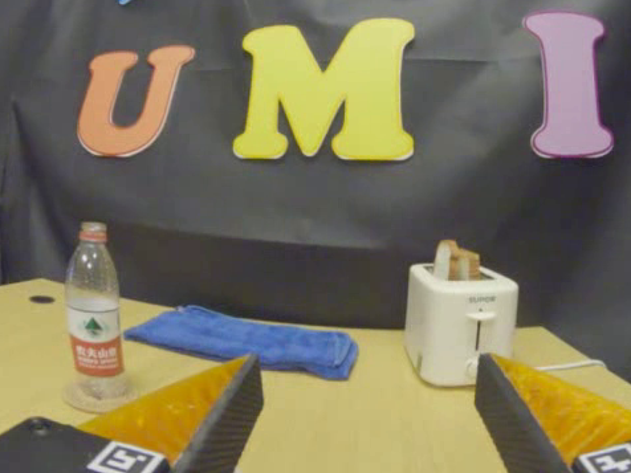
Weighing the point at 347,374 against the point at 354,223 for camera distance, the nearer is the point at 347,374.
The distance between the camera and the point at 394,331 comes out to seventy-five centimetres.
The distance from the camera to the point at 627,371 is fifty-eight centimetres.
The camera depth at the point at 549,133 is fifty-eight centimetres.
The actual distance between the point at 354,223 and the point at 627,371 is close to sixty-one centimetres.
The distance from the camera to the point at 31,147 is ninety-one centimetres.
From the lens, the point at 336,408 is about forty-seven centimetres away.
